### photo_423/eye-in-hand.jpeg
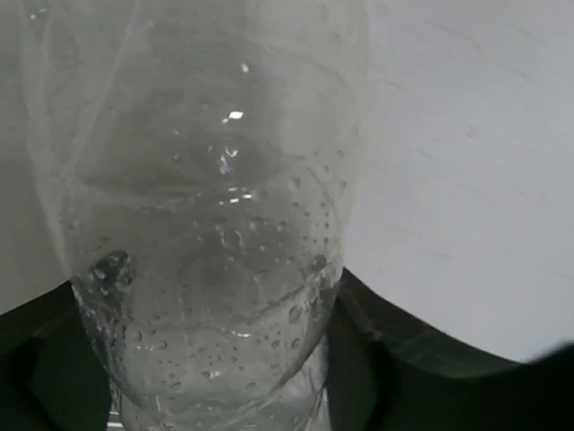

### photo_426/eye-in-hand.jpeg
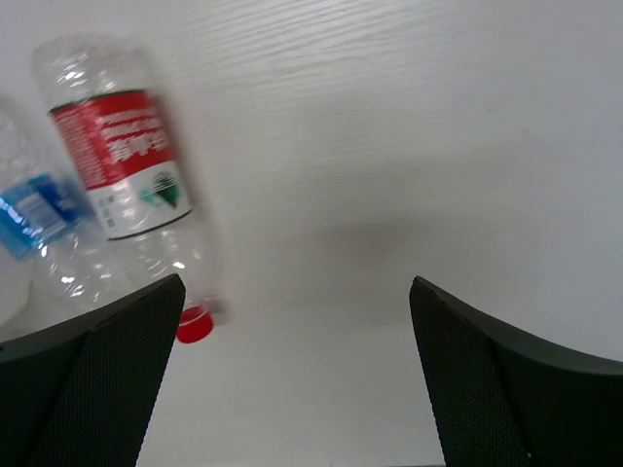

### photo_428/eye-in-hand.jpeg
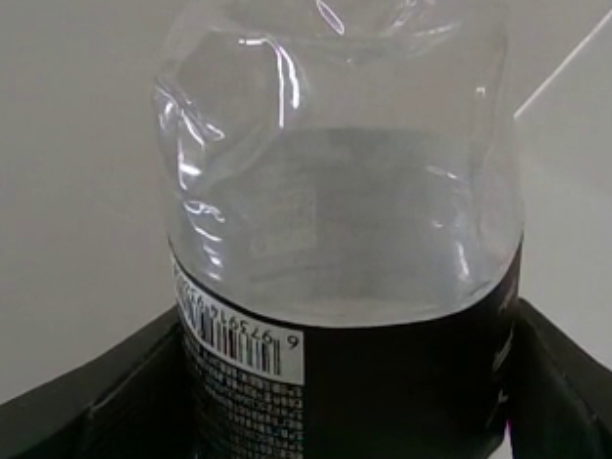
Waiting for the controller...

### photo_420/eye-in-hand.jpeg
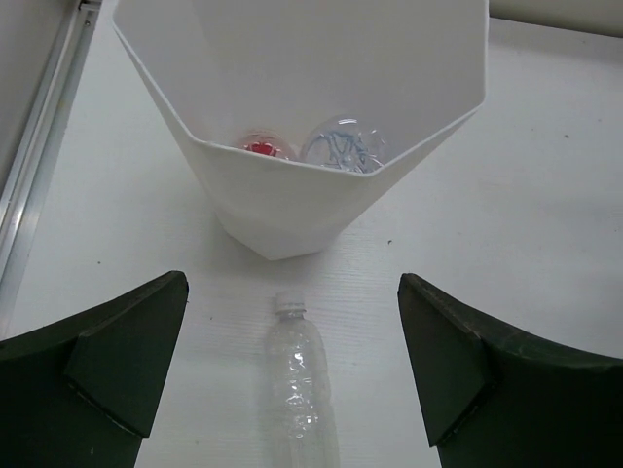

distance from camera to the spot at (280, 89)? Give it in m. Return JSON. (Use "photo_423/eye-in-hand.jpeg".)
{"value_m": 0.129}
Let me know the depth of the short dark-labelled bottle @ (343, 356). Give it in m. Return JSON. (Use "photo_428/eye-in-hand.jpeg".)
{"value_m": 0.113}
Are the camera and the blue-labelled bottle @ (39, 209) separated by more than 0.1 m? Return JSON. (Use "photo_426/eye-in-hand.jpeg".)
{"value": true}
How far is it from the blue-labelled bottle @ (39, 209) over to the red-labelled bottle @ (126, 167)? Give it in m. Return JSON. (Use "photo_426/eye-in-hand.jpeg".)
{"value_m": 0.086}
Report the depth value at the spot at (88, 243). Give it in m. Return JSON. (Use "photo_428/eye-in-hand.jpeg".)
{"value_m": 0.611}
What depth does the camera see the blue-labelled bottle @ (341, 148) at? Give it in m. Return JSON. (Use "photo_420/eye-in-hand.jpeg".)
{"value_m": 0.304}
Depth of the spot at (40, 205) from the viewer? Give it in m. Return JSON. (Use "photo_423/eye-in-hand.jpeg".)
{"value_m": 0.131}
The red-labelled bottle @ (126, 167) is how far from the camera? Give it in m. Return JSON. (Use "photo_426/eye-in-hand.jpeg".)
{"value_m": 0.247}
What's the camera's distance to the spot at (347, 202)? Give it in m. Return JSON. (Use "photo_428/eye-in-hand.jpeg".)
{"value_m": 0.124}
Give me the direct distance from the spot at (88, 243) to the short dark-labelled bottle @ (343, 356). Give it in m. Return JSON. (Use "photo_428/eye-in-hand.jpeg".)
{"value_m": 0.526}
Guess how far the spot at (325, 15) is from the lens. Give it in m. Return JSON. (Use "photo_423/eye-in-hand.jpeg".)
{"value_m": 0.122}
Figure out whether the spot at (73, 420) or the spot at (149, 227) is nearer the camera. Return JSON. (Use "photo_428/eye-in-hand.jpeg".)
{"value": "spot at (73, 420)"}
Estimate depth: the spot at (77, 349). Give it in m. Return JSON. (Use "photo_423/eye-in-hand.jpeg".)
{"value_m": 0.095}
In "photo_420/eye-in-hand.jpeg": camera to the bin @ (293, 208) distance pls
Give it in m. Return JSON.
{"value_m": 0.246}
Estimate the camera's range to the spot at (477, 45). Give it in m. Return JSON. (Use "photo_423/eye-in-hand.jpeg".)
{"value_m": 0.140}
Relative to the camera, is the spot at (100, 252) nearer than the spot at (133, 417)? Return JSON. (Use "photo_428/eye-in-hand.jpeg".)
{"value": false}
